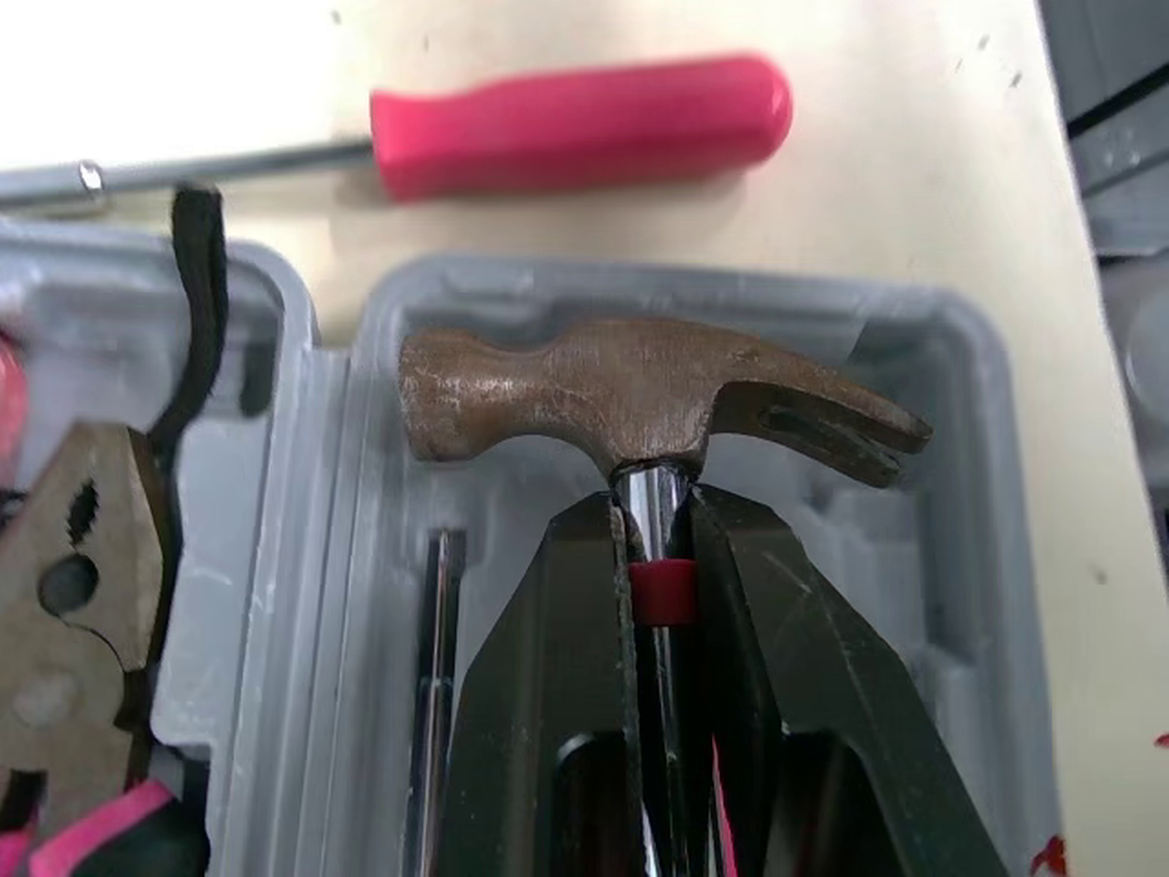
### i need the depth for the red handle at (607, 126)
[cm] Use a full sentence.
The red handle at (607, 126) lies at roughly 15.0 centimeters from the camera.

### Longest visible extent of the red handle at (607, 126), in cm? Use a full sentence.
A ruler laid along the red handle at (607, 126) would read about 8.7 centimeters.

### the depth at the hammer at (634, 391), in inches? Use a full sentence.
The camera sees the hammer at (634, 391) at a depth of 4.0 inches.

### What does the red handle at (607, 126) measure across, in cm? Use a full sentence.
A grasp on the red handle at (607, 126) requires a jaw opening of about 2.3 centimeters.

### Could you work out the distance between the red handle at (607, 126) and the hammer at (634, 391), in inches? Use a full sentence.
The distance from the red handle at (607, 126) to the hammer at (634, 391) is 3.0 inches.

